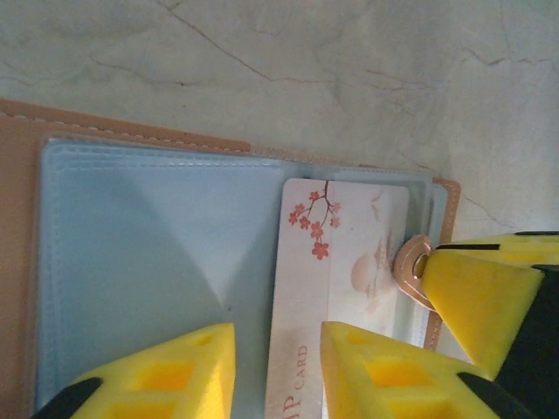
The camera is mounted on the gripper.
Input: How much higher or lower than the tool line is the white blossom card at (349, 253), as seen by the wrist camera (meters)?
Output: Approximately 0.011 meters up.
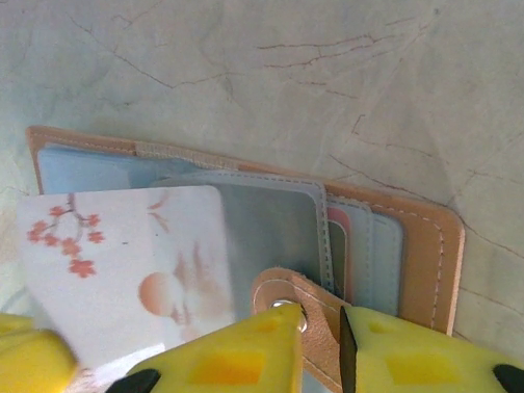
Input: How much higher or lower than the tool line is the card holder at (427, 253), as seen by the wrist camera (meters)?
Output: Approximately 0.021 meters up.
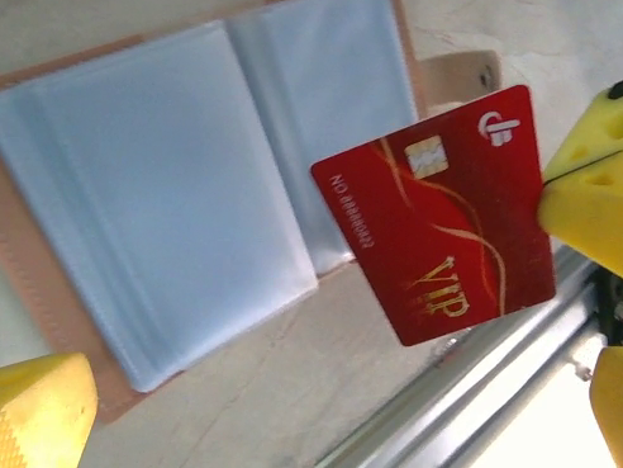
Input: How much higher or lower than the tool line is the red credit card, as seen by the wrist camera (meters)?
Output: Approximately 0.006 meters up.
